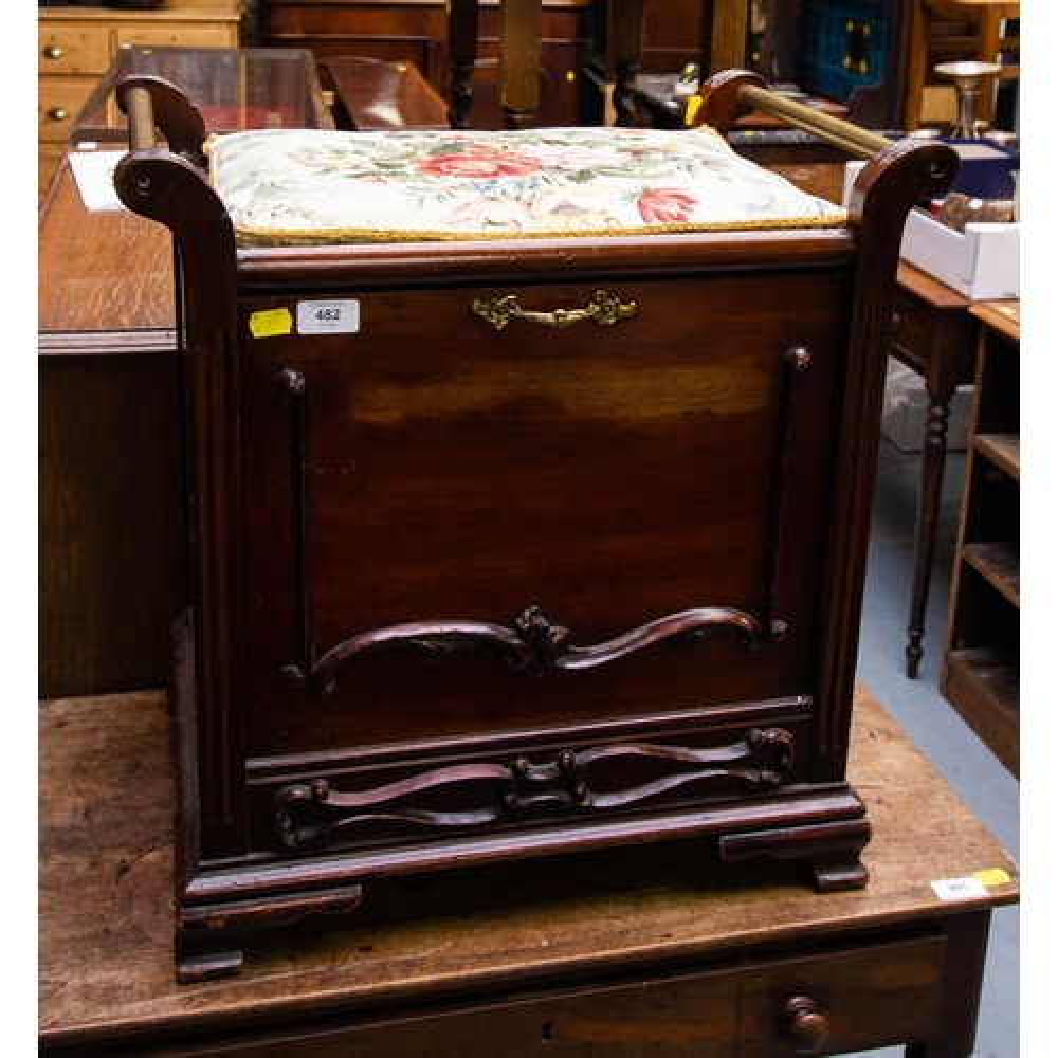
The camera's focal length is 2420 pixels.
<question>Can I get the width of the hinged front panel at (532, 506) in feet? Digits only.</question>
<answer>1.4</answer>
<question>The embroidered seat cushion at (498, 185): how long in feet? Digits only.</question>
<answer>1.4</answer>
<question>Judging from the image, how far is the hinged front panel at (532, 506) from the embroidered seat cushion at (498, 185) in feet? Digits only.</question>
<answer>0.7</answer>
